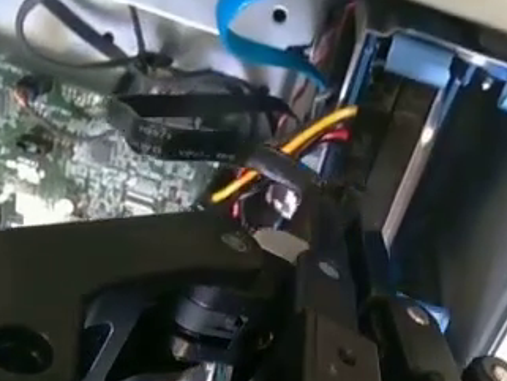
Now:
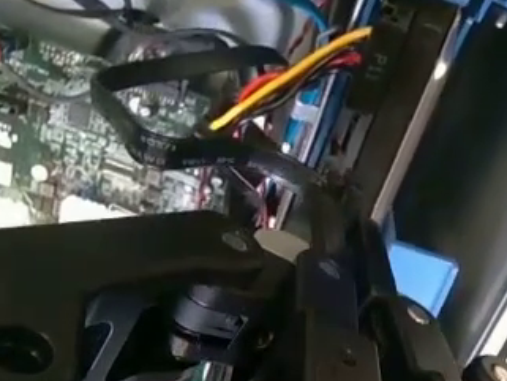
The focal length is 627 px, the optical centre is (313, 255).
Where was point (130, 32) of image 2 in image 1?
[145, 77]
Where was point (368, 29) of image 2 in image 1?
[355, 107]
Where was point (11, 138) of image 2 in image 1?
[39, 174]
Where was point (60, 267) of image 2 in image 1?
on the gripper
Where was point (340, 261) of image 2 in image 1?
on the gripper
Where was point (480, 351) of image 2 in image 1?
out of view
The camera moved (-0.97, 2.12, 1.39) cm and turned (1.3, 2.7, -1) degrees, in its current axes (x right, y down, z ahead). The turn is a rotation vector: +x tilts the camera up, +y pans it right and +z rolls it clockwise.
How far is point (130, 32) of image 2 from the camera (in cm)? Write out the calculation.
Same point in image 1: (145, 77)
Lens distortion: small
Without the rotation = (145, 77) rotated by (-1.3, -2.7, 1) degrees = (117, 87)
Shift in y = 87 − 32 = 55 px
Pixels from centre = 87 − 255 = -168 px
Depth = (focal length × move down − pixels from centre × move ahead) ÷ shift = (627 × 2.12 − (-168) × 1.39) ÷ 55 = (1329.24 − (-233.52)) ÷ 55 = 1562.76 ÷ 55 = 28.4 cm
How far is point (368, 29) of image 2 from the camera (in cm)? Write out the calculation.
Same point in image 1: (355, 107)
Lens distortion: small
Without the rotation = (355, 107) rotated by (-1.3, -2.7, 1) degrees = (328, 123)
Shift in y = 123 − 29 = 94 px
Pixels from centre = 123 − 255 = -132 px
Depth = (focal length × move down − pixels from centre × move ahead) ÷ shift = (627 × 2.12 − (-132) × 1.39) ÷ 94 = (1329.24 − (-183.48)) ÷ 94 = 1512.72 ÷ 94 = 16.1 cm
